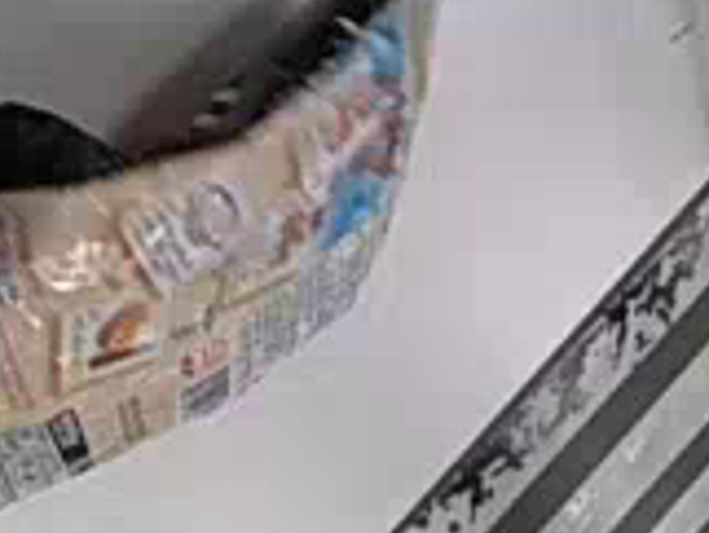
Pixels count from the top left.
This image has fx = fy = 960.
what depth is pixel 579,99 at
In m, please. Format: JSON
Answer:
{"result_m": 0.459}
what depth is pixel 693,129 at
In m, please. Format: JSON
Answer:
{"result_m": 0.548}
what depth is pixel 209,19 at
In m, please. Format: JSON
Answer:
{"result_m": 0.300}
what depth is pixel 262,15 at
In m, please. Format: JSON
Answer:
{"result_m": 0.312}
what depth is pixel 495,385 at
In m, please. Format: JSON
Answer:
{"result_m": 0.560}
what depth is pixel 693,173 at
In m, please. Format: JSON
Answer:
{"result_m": 0.577}
